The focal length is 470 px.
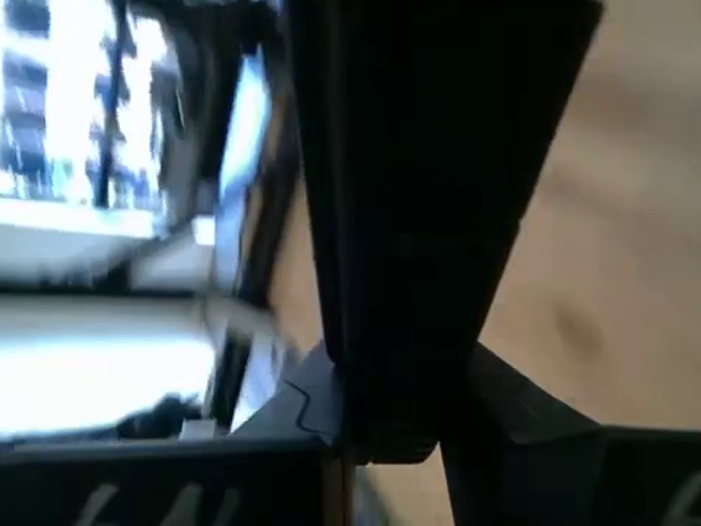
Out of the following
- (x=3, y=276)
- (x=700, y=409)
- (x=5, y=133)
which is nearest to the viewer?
(x=700, y=409)

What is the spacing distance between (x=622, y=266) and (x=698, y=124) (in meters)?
0.09

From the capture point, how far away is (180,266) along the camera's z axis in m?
0.68

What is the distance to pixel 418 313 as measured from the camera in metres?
0.07

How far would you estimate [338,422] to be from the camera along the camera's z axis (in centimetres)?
6.8

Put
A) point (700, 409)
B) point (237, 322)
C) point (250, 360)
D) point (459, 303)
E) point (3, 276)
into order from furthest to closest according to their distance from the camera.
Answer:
point (250, 360), point (237, 322), point (3, 276), point (700, 409), point (459, 303)

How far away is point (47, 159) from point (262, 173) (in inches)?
107.50

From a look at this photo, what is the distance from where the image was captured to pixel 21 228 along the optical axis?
2.77m

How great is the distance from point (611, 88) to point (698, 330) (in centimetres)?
15.6

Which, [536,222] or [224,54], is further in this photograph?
[224,54]

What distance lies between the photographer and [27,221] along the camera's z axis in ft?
9.15

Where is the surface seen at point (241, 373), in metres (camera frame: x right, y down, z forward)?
(-0.187, 0.189, 0.809)

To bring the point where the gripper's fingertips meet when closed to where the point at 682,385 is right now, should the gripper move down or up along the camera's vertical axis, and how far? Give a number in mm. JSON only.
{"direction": "down", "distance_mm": 46}

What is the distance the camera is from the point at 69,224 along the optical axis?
288.9 centimetres

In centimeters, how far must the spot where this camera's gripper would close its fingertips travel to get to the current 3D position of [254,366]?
69.7

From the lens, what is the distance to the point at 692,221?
9.93 inches

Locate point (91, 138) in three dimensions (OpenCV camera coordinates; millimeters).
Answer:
(-1564, -752, 2832)

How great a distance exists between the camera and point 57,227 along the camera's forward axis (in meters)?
2.86

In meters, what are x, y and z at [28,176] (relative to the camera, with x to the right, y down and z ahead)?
(-1.899, -0.512, 2.760)

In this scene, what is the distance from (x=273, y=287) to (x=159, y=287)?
0.16 metres

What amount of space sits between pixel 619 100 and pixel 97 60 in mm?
3093

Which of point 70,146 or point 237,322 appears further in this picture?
point 70,146

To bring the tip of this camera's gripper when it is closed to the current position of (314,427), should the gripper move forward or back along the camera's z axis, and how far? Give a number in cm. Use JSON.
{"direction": "back", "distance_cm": 4.6}

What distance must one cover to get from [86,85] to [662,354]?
3.20 meters

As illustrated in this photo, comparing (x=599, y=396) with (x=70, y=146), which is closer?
(x=599, y=396)

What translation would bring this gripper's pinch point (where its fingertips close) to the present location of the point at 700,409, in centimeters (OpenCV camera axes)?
(17.0, 5.7, 13.2)

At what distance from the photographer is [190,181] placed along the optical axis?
950mm
